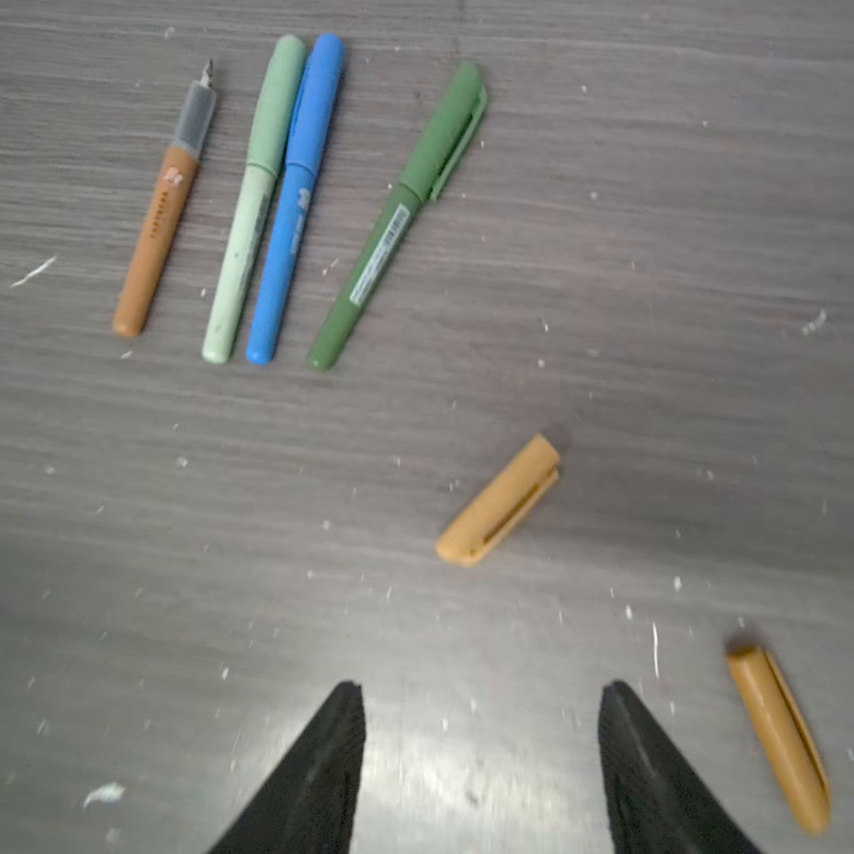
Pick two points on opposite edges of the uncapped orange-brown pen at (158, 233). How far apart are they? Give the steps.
True span ≈ 12.2 cm
Edge pixels: (127, 336), (211, 67)
Span in the image = √((211 − 127)² + (336 − 67)²) = 282 px
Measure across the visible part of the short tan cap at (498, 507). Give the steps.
True span ≈ 5.8 cm
Edge pixels: (447, 561), (556, 449)
Span in the image = √((556 − 447)² + (561 − 449)²) = 156 px
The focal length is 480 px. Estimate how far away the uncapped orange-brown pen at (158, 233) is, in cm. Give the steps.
Distance from the camera = focal length × true span ÷ span in the image = 480 × 12.2 ÷ 282 = 20.8 cm
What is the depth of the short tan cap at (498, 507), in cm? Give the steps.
Distance from the camera = focal length × true span ÷ span in the image = 480 × 5.8 ÷ 156 = 17.8 cm
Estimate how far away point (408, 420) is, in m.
0.200
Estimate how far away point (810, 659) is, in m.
0.179
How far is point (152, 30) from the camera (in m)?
0.231
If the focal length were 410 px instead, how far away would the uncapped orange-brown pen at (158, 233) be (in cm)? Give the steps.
Distance from the camera = focal length × true span ÷ span in the image = 410 × 12.2 ÷ 282 = 17.7 cm
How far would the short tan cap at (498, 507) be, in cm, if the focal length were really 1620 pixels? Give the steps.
Distance from the camera = focal length × true span ÷ span in the image = 1620 × 5.8 ÷ 156 = 60.2 cm
